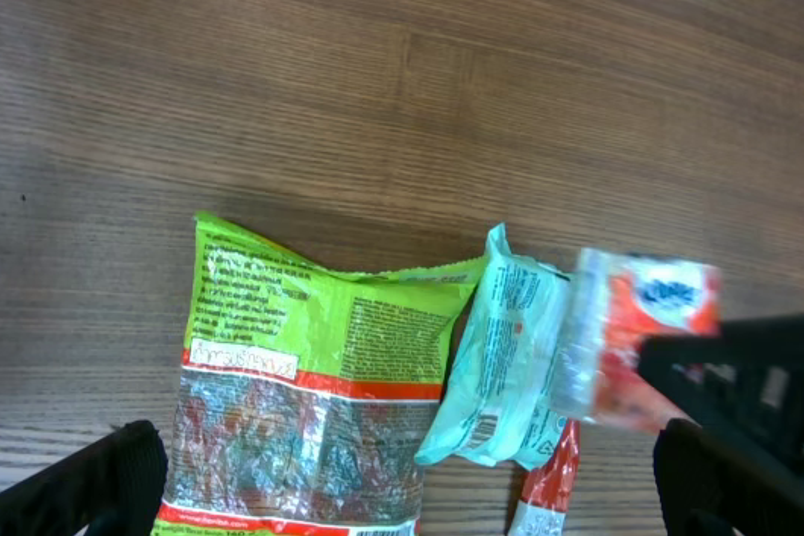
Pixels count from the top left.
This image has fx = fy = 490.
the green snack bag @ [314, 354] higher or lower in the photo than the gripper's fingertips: Higher
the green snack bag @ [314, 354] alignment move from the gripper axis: Left by 45 millimetres, down by 63 millimetres
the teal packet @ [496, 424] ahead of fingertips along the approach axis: 118 millimetres
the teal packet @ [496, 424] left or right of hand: Right
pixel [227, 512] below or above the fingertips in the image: Below
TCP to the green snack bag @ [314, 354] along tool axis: 119 millimetres
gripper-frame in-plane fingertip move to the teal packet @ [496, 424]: Right by 43 millimetres, down by 105 millimetres
